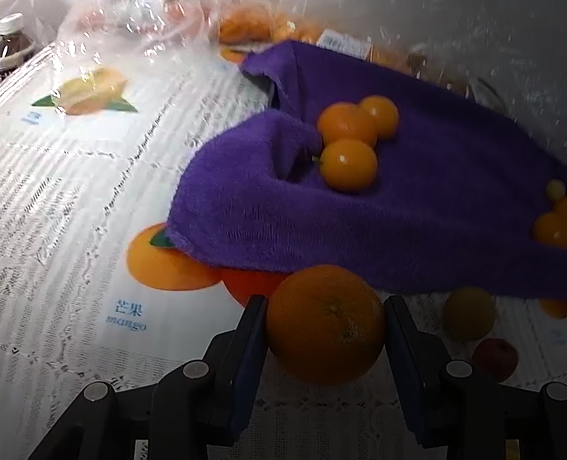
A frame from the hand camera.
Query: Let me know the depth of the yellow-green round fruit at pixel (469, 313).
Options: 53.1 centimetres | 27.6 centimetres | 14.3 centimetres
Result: 14.3 centimetres
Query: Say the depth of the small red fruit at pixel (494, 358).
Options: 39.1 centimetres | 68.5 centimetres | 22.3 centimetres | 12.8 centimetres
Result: 12.8 centimetres
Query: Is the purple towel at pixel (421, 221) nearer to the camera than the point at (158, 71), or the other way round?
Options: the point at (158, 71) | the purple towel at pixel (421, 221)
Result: the purple towel at pixel (421, 221)
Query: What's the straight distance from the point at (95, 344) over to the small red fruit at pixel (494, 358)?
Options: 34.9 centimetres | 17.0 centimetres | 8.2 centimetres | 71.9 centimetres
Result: 17.0 centimetres
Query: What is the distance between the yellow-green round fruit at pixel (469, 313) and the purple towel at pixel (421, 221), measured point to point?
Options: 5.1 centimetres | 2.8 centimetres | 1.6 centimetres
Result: 5.1 centimetres
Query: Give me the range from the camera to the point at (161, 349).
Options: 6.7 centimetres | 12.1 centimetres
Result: 12.1 centimetres
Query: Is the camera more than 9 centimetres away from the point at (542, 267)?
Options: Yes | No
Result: Yes
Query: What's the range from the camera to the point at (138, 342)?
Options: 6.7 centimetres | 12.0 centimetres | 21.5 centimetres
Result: 12.0 centimetres
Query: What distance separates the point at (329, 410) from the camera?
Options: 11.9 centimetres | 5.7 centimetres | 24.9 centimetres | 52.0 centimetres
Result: 11.9 centimetres
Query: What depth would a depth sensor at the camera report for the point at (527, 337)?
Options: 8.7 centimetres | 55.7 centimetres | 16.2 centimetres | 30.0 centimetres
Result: 16.2 centimetres
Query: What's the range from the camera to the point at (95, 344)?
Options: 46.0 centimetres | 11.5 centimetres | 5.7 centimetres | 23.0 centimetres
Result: 11.5 centimetres
